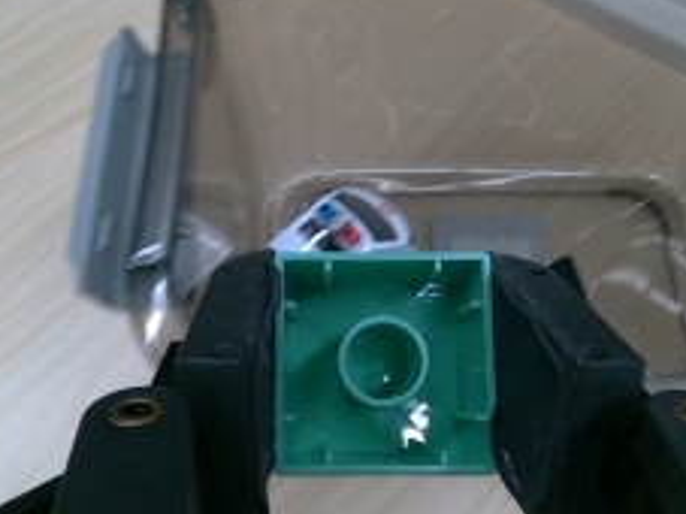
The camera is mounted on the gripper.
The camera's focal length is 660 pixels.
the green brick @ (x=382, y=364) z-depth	10cm
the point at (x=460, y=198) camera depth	31cm
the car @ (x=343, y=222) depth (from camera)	25cm
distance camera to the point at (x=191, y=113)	18cm
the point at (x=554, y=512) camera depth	8cm
